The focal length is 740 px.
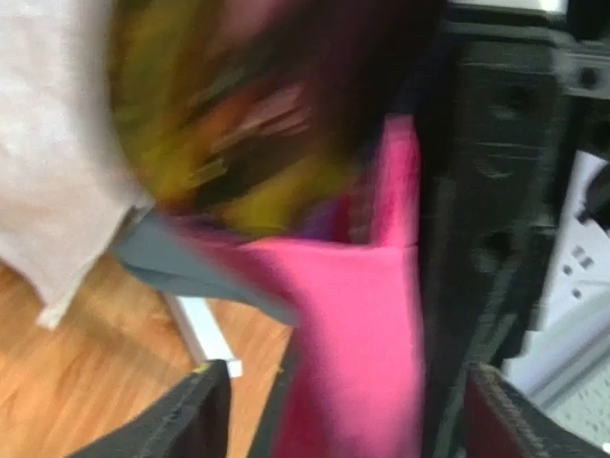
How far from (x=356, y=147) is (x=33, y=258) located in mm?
518

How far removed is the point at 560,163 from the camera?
0.616 feet

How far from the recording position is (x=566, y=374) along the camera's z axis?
35.45 inches

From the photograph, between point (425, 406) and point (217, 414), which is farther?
point (425, 406)

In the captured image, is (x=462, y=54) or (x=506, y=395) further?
(x=462, y=54)

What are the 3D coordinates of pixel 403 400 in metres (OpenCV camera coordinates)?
(0.021, 0.036, 0.153)

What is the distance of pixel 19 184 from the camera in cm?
59.3

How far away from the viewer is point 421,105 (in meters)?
0.164

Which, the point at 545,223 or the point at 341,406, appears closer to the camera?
the point at 341,406

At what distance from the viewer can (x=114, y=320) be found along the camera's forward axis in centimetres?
67.6

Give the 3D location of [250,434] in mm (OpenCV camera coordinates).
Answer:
(-49, 187, 666)

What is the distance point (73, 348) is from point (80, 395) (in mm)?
46

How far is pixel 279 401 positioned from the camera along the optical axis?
0.720 metres

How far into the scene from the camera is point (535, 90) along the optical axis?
0.153m

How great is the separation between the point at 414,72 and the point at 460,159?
0.82 inches

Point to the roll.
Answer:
(348, 434)

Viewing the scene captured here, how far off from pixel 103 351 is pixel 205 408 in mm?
548

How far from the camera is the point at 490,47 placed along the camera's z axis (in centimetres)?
15.7
